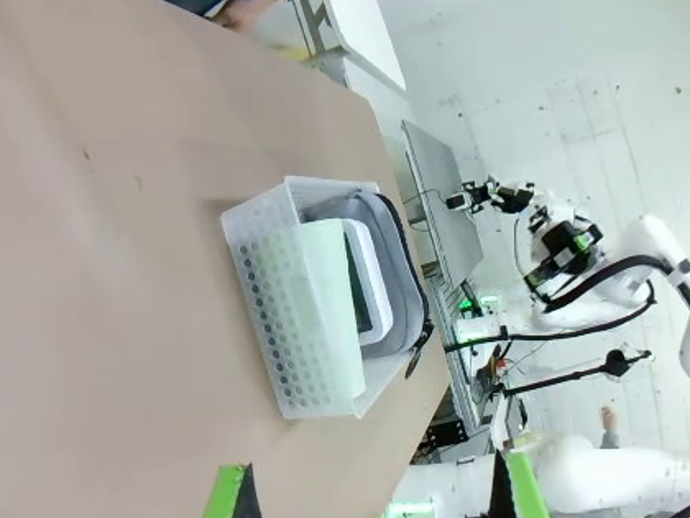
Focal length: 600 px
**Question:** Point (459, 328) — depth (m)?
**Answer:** The camera is 2.112 m from point (459, 328).

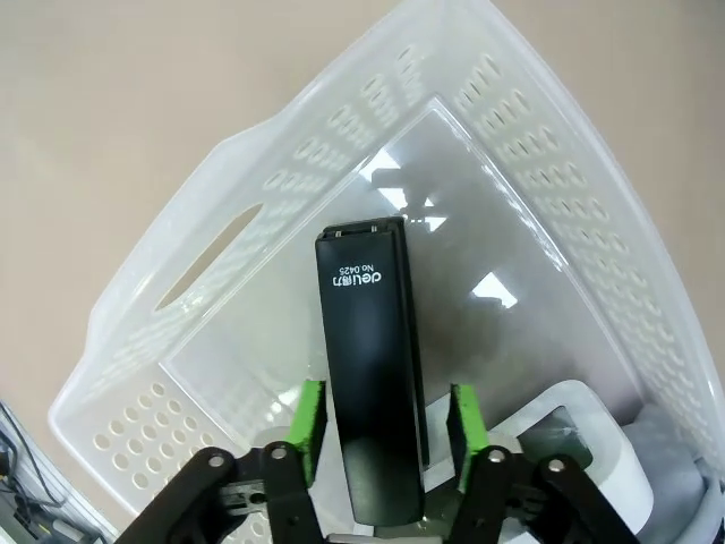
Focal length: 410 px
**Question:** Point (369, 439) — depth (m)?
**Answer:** The camera is 0.144 m from point (369, 439).

